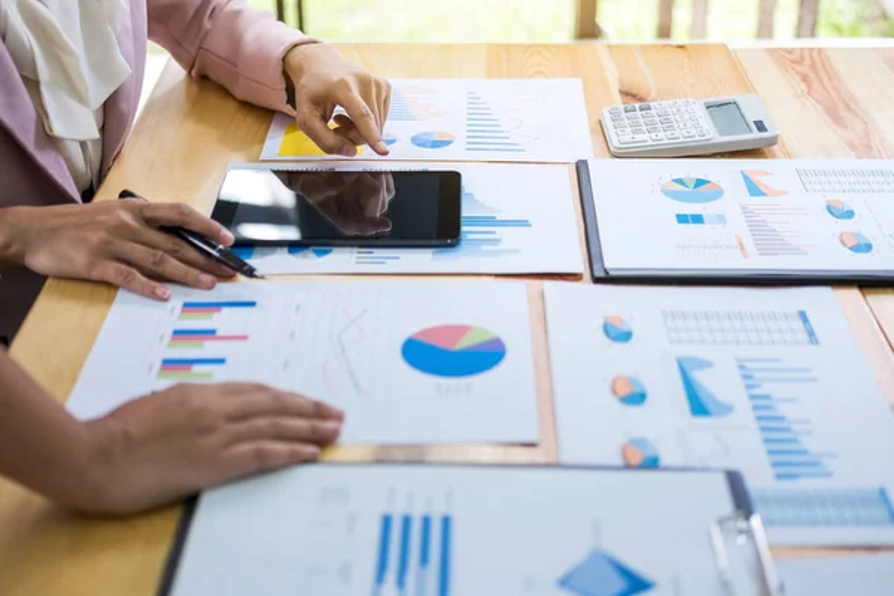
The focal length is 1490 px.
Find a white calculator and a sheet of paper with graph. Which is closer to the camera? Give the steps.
White calculator: pixel (689, 127), depth ≈ 122.1 cm
Sheet of paper with graph: pixel (487, 240), depth ≈ 109.0 cm
Compare the depths: 109.0 < 122.1
Closer to the camera: sheet of paper with graph
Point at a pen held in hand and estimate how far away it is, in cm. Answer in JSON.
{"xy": [204, 245], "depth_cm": 105.4}
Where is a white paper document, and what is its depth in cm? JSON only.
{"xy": [337, 353], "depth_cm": 97.5}
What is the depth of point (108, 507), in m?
0.865
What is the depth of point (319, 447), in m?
0.908
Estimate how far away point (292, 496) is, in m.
0.876
